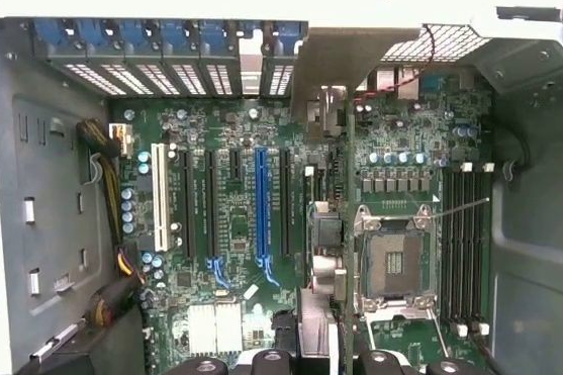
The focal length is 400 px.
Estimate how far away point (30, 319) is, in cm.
20.5
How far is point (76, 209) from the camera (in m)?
0.263
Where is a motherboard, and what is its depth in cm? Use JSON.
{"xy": [238, 200], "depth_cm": 33.5}
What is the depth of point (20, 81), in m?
0.201
